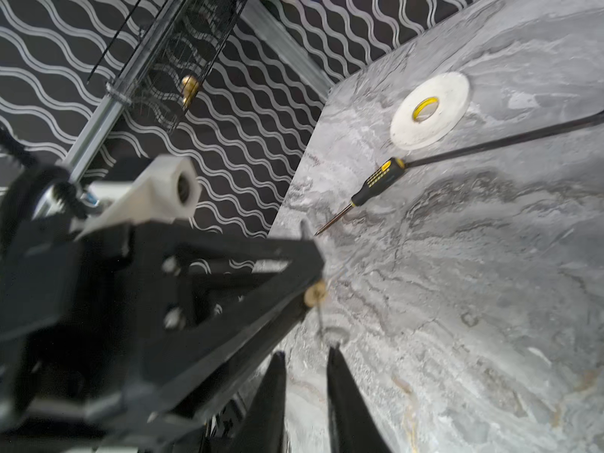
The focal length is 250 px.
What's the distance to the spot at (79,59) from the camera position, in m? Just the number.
0.464
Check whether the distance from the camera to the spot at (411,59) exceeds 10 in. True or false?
true
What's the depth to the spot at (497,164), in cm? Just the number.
26.9
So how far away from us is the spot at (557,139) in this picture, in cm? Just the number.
23.4
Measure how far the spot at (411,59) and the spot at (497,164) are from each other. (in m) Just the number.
0.307
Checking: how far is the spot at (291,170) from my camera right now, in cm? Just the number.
72.7
